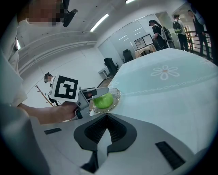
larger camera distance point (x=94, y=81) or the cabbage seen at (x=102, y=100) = point (x=94, y=81)
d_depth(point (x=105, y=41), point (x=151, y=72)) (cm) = 261
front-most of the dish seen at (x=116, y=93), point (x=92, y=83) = dish seen at (x=116, y=93)
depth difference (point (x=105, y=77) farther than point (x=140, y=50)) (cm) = 187
